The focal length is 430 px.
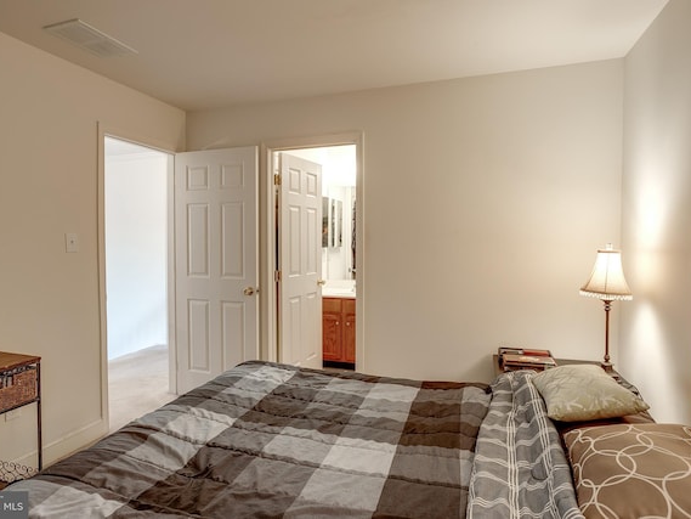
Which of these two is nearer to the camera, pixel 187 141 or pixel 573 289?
pixel 573 289

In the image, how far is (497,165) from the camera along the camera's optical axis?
295cm

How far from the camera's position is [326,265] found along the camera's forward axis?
5253 millimetres

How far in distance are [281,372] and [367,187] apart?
160cm

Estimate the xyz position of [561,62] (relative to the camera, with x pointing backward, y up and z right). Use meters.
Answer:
(-2.76, 1.25, 1.37)

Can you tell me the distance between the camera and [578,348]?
2831 mm

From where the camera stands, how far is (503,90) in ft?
9.59

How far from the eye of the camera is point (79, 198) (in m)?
2.79

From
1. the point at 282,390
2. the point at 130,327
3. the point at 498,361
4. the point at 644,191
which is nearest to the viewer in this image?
the point at 282,390

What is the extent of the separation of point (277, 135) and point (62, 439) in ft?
8.53

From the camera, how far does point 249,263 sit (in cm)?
347

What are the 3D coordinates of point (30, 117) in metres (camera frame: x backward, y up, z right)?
(-2.47, 0.84, -1.85)

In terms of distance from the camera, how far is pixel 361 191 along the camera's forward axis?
10.6ft

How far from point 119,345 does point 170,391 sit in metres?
1.95

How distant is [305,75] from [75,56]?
1.42 m

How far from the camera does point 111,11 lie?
2.07m

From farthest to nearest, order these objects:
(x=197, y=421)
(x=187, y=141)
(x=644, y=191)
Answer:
1. (x=187, y=141)
2. (x=644, y=191)
3. (x=197, y=421)

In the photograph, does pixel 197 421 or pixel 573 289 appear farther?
pixel 573 289

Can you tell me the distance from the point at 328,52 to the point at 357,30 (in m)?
0.31

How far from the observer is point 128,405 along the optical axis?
139 inches

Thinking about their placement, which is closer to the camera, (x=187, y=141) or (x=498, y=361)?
(x=498, y=361)

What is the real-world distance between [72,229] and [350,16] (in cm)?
215

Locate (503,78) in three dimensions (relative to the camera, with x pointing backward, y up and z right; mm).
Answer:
(-2922, 1217, 1059)
